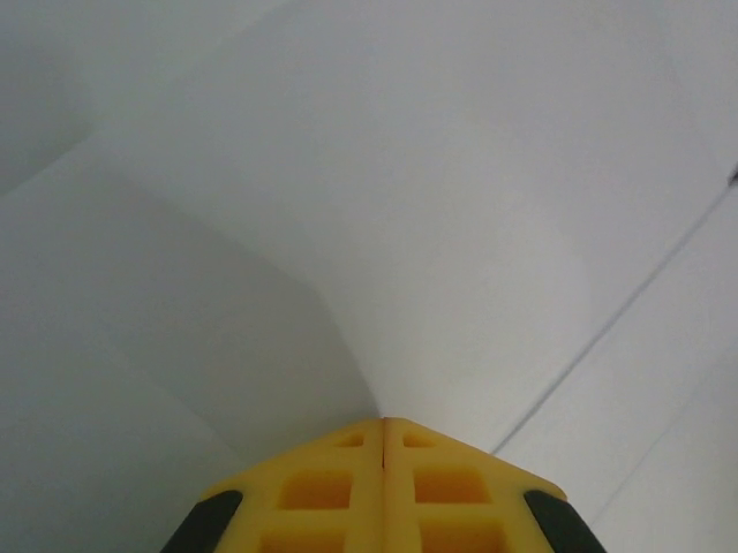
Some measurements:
Q: What's the distance from my viewpoint to the spot at (x=96, y=274)?
A: 0.076 m
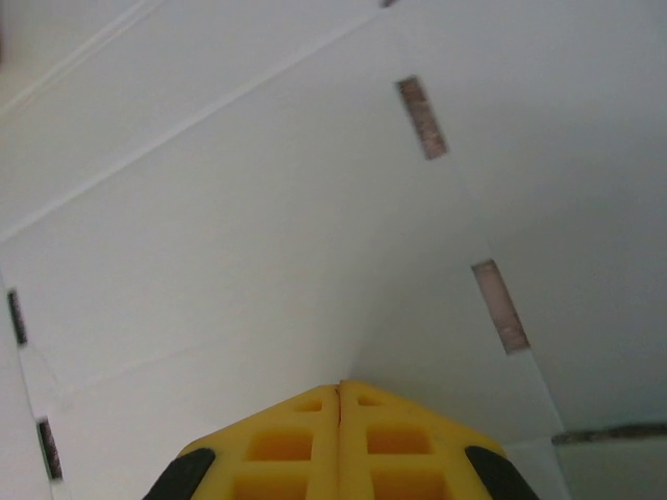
Q: What's the distance from my viewpoint to the spot at (x=360, y=251)?
A: 0.095 m
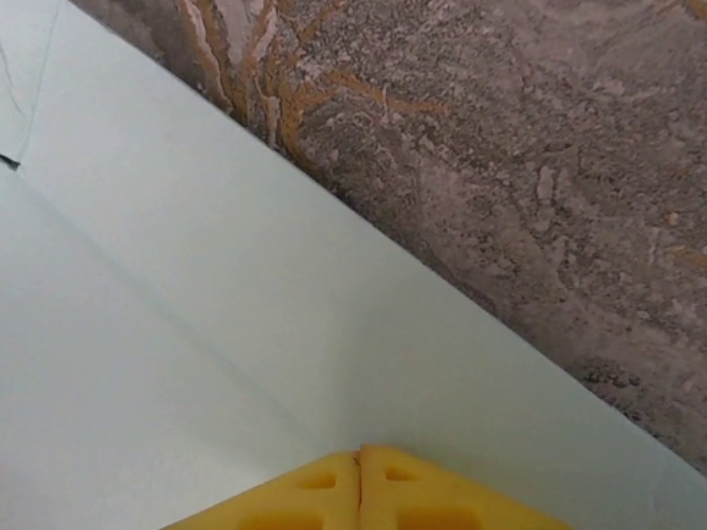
Q: What's the distance from my viewpoint to the spot at (x=557, y=244)?
A: 0.090 m
